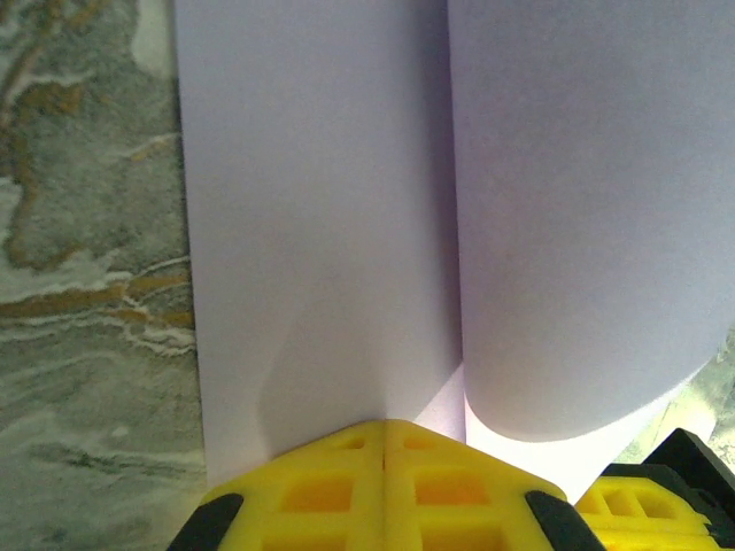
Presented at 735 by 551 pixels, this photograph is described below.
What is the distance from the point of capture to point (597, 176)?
57 mm

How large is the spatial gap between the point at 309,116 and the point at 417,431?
58 mm

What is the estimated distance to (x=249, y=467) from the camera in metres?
0.07

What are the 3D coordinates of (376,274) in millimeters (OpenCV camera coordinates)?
(0, 0, 73)

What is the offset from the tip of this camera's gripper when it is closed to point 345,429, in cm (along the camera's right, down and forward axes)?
(-0.7, -0.6, -0.9)

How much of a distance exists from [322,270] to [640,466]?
5.83 inches

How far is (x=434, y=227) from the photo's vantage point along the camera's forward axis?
77 mm

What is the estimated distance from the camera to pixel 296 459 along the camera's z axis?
7.4cm

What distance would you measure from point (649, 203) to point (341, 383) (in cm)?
5.3

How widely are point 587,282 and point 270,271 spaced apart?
0.04m

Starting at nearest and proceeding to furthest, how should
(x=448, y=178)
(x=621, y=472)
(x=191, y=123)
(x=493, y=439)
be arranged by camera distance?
1. (x=191, y=123)
2. (x=448, y=178)
3. (x=493, y=439)
4. (x=621, y=472)

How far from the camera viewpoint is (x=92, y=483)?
0.187ft

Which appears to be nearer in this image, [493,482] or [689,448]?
[493,482]

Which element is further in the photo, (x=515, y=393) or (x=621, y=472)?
(x=621, y=472)

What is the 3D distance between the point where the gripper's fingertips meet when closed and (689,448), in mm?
145

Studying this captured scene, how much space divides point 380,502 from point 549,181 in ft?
0.16

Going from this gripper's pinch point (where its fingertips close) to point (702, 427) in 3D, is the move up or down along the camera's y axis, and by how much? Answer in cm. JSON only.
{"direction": "down", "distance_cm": 11.3}

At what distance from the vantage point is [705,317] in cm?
6.7

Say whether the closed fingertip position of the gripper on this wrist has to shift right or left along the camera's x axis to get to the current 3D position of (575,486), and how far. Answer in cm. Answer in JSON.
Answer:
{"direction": "right", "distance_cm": 4.8}

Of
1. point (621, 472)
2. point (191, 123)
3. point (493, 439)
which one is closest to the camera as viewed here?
point (191, 123)

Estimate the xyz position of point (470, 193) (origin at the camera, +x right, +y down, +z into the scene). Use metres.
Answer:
(0.015, -0.013, 0.070)

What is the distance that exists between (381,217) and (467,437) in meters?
0.06

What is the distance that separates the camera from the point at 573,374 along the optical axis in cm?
7.4

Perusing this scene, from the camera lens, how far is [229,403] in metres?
0.07

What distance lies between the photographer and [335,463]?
0.237ft

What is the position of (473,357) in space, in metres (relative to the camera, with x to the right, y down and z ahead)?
(0.019, 0.015, 0.085)

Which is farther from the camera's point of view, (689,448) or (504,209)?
(689,448)
